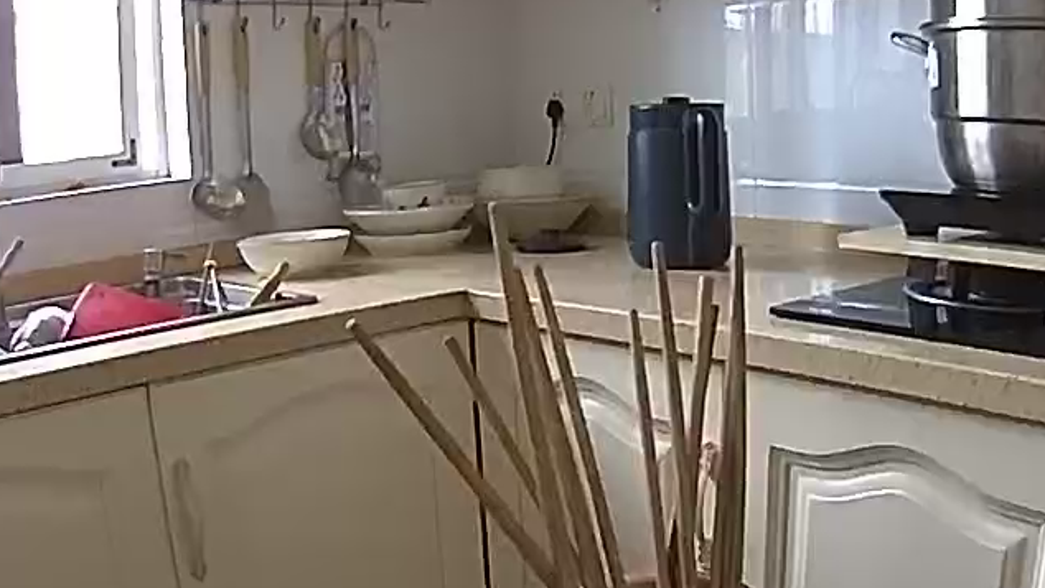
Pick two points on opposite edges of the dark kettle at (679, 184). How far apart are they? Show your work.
Real size: about 14.0 cm
Edge pixels: (627, 186), (729, 183)
Apparent size = sqrt((729 - 627)^2 + (186 - 183)^2) = 102 px
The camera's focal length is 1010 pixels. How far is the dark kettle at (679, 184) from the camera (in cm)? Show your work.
Distance from the camera = focal length * real size / apparent size = 1010 * 14.0 / 102 = 138.6 cm
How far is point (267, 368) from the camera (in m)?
1.10
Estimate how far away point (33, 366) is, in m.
0.93
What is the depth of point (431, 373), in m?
1.26
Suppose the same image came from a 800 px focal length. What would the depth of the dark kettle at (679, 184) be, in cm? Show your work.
Distance from the camera = focal length * real size / apparent size = 800 * 14.0 / 102 = 109.8 cm
